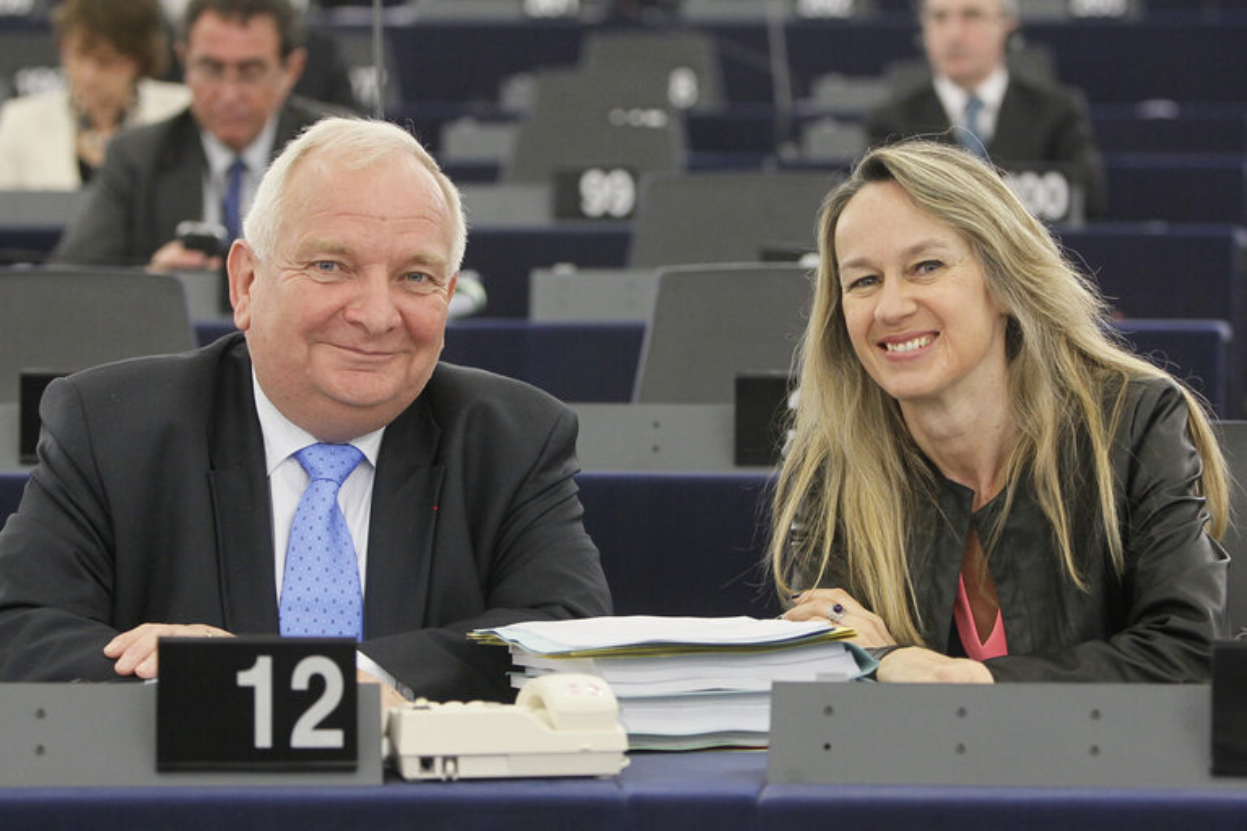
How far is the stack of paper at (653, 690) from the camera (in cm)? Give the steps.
Opposite edges: (508, 675), (874, 672)
Real span parallel to the image plane ≈ 33.6 cm
Span in the image = √((874 - 508)² + (675 - 672)²) = 366 px
Focal length ≈ 3230 px
Distance = focal length · real span / span in the image = 3230 · 33.6 / 366 = 296.5 cm
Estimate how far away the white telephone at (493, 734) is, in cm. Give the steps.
Opposite edges: (386, 731), (624, 725)
Real span parallel to the image plane ≈ 19.2 cm
Span in the image = √((624 - 386)² + (731 - 725)²) = 238 px
Distance = focal length · real span / span in the image = 3230 · 19.2 / 238 = 260.6 cm
